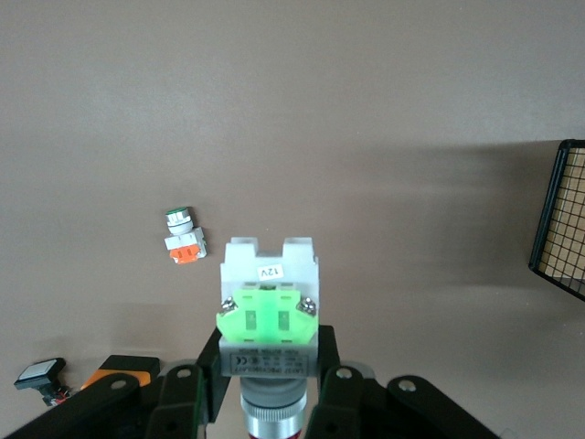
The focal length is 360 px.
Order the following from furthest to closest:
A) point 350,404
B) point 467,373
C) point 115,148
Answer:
point 467,373 > point 115,148 > point 350,404

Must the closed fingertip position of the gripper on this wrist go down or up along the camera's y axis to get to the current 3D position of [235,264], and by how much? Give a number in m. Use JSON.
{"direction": "up", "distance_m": 0.046}

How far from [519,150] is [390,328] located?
0.865ft

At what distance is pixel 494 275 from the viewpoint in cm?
43.8

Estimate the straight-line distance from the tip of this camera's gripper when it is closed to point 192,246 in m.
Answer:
0.273

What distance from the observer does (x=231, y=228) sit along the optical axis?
0.434 meters

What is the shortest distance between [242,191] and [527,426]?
1.665 feet

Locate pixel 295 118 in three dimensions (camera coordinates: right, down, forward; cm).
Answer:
(0.0, -11.8, 40.0)

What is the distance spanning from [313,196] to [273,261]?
0.289 m

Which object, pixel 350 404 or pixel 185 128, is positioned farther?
pixel 185 128

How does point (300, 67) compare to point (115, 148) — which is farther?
point (115, 148)

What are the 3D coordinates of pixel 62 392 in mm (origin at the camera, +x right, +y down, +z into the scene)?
(-326, 237, 491)

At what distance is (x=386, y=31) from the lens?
375 mm

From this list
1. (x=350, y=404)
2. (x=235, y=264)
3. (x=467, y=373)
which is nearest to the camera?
(x=350, y=404)

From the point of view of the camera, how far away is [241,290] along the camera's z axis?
13.1cm

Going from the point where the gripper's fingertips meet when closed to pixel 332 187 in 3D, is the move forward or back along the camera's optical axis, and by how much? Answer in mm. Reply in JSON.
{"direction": "forward", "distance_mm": 253}

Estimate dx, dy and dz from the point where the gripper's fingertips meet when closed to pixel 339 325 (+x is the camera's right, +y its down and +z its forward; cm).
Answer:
(6.8, 7.0, 29.7)

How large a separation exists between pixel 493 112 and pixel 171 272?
425 mm

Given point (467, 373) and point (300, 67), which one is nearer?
point (300, 67)

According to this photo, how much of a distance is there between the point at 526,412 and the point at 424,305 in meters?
0.221

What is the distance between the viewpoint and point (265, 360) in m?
0.133

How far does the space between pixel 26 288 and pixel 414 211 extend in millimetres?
506

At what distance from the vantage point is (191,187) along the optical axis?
423mm

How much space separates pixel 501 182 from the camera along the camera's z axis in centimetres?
41.0

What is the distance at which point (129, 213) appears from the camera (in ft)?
1.418

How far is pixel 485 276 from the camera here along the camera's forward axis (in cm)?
43.9

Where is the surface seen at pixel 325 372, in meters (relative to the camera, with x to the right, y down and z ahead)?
(0.011, 0.052, 0.123)
